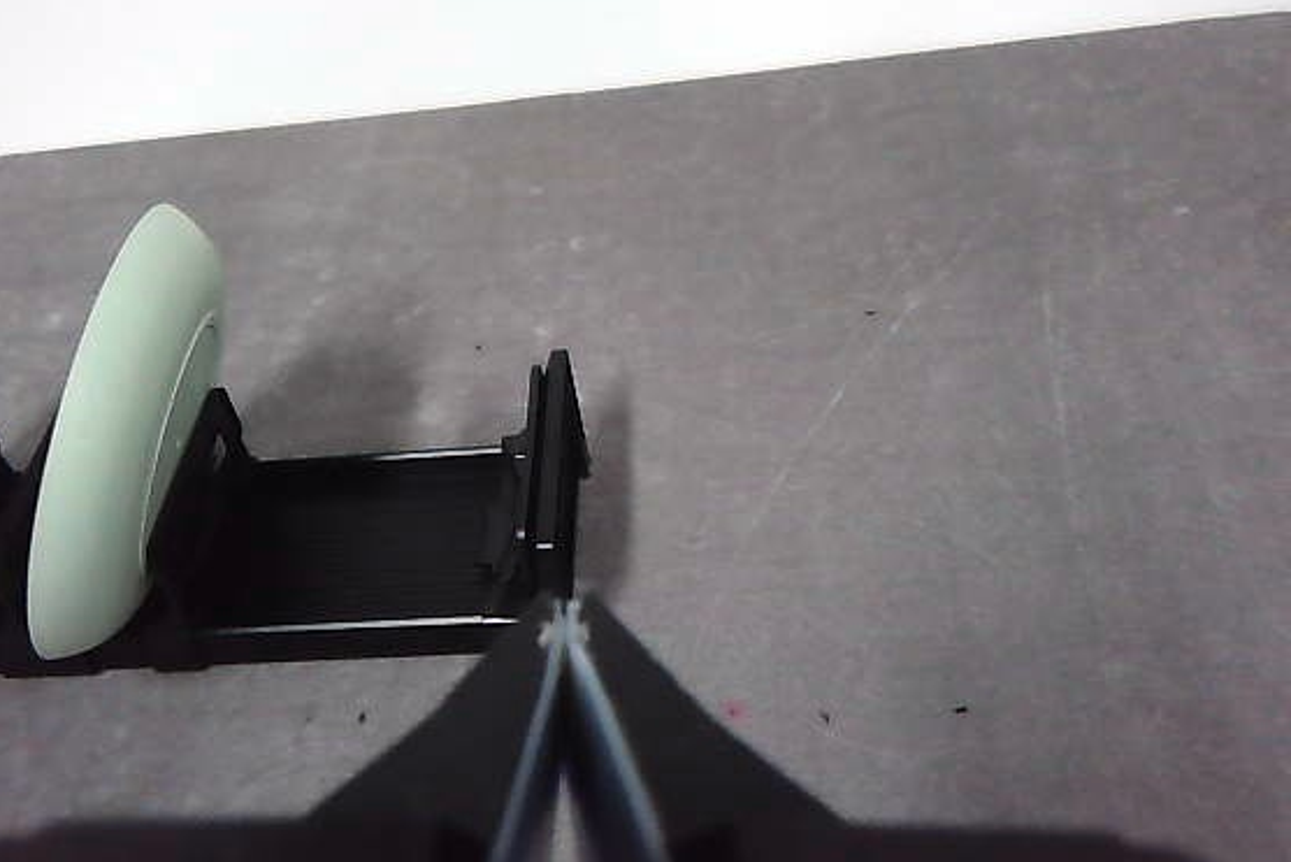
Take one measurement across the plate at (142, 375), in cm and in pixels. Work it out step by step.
Real span ≈ 17.7 cm
Opposite edges: (50, 658), (192, 222)
Span in the image = sqrt((192 - 50)^2 + (658 - 222)^2) = 459 px
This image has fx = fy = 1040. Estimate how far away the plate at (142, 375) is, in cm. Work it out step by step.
Depth = focal length * real span / span in the image = 1040 * 17.7 / 459 = 40.1 cm
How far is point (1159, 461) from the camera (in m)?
0.492
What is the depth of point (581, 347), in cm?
60.5
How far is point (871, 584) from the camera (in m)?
0.467
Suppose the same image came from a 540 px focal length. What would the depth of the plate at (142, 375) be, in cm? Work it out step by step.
Depth = focal length * real span / span in the image = 540 * 17.7 / 459 = 20.8 cm
